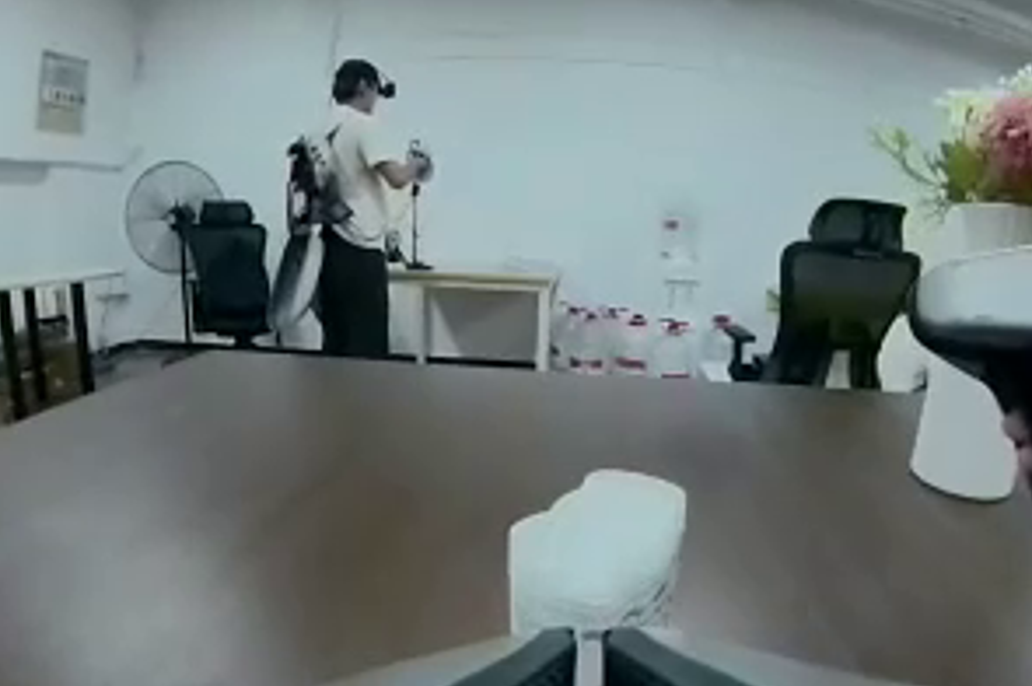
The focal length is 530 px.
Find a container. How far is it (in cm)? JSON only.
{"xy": [603, 551], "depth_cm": 16.1}
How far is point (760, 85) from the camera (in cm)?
293.7
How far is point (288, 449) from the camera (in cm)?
41.3
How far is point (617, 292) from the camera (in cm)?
319.3
